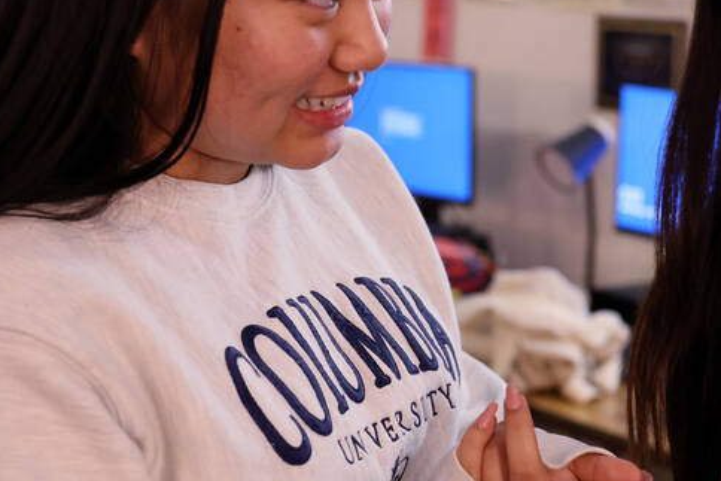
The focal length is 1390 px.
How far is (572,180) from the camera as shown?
315cm

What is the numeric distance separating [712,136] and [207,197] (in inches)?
19.4

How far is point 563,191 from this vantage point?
3614 millimetres

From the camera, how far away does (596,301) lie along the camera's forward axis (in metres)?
3.06

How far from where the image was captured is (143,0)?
3.08 ft

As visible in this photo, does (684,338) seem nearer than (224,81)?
No

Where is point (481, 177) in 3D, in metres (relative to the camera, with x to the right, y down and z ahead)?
(0.34, -0.18, 3.92)

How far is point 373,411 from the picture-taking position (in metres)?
1.08

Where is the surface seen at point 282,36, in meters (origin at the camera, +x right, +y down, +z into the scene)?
(-0.05, -0.14, 0.97)

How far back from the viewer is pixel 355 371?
3.55ft

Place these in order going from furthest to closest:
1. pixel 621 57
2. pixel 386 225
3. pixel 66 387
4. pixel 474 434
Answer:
pixel 621 57, pixel 386 225, pixel 474 434, pixel 66 387

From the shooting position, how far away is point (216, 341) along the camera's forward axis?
99cm

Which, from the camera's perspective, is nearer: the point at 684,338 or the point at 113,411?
the point at 113,411

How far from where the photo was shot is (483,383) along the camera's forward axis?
4.25 ft

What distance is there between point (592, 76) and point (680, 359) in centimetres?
236

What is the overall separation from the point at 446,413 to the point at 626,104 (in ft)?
6.61

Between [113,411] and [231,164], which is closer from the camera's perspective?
[113,411]

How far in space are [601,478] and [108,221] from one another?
16.2 inches

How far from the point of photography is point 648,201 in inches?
120

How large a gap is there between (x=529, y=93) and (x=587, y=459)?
272cm

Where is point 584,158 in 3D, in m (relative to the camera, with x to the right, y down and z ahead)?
(0.51, -0.18, 3.13)

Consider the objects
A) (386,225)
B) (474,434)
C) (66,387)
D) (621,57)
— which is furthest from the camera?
(621,57)

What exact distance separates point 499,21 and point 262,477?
2.99 m
